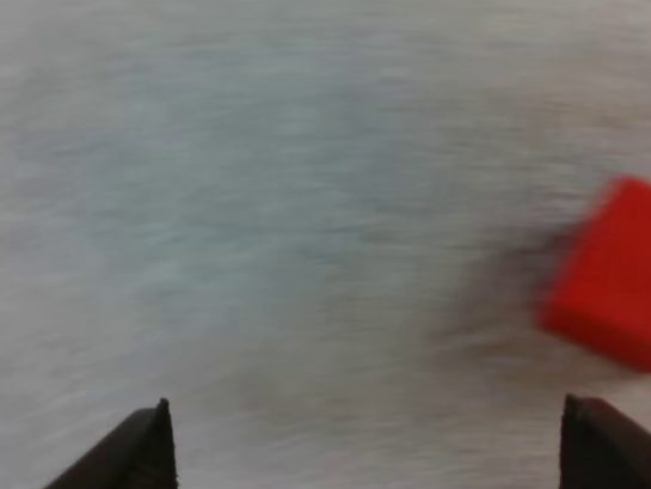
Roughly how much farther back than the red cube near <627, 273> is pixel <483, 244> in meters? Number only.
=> 0.046
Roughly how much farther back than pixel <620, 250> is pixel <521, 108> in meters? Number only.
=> 0.055
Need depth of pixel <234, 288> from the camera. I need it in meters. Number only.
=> 0.235
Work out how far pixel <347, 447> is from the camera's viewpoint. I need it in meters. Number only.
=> 0.218
